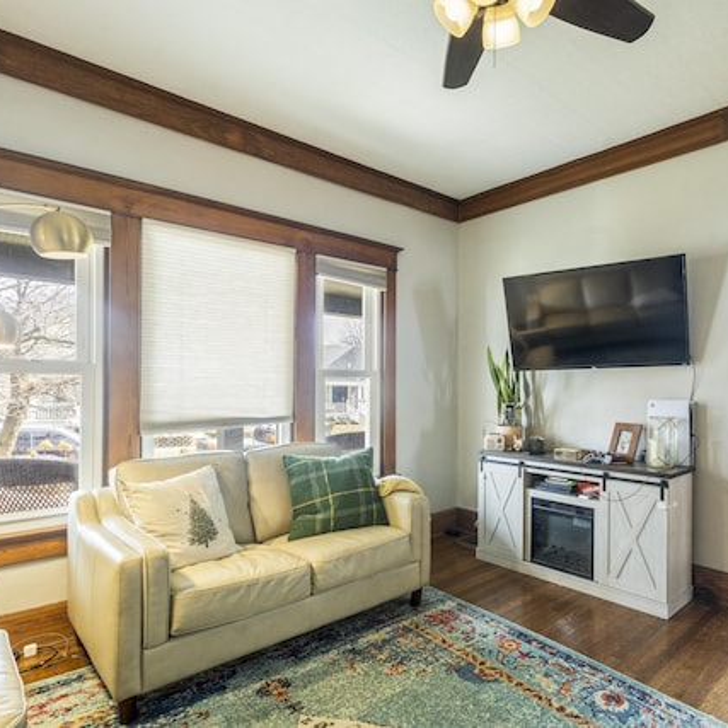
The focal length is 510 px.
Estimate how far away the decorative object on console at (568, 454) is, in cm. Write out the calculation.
Edges: (553, 452), (588, 454)
Actual size ~ 24.5 cm
Size in pixels = sqrt((588 - 553)**2 + (454 - 452)**2) = 35 px
Distance = focal length * actual size / size in pixels = 510 * 24.5 / 35 = 357.0 cm
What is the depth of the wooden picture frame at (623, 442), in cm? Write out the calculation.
Edges: (629, 422), (619, 462)
Actual size ~ 27.5 cm
Size in pixels = sqrt((629 - 619)**2 + (462 - 422)**2) = 41 px
Distance = focal length * actual size / size in pixels = 510 * 27.5 / 41 = 342.1 cm
